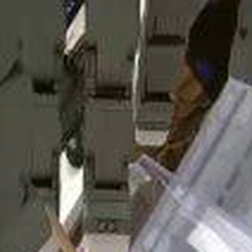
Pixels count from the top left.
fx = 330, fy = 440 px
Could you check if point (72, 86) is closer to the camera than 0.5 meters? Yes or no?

No

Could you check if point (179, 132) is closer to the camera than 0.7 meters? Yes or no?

No

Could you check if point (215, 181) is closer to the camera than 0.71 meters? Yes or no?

Yes

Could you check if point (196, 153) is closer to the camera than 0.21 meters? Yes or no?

No

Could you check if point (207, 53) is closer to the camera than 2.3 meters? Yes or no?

Yes

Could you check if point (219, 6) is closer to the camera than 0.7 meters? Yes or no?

No

